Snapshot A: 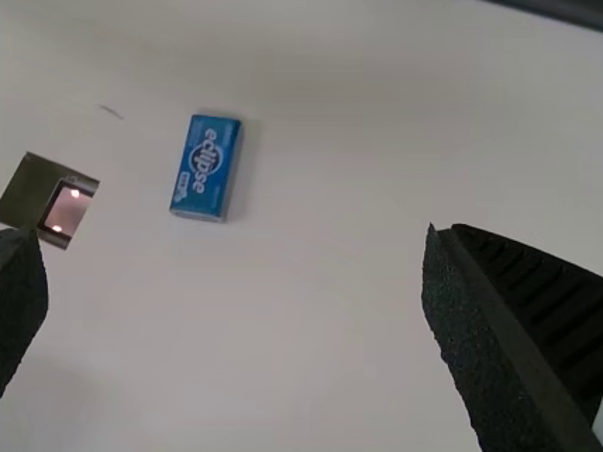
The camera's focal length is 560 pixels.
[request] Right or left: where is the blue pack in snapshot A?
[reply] left
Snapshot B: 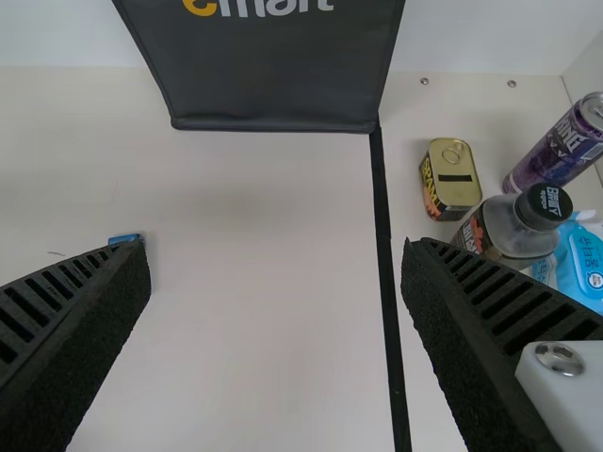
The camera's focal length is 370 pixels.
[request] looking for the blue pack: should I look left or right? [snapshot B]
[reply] right
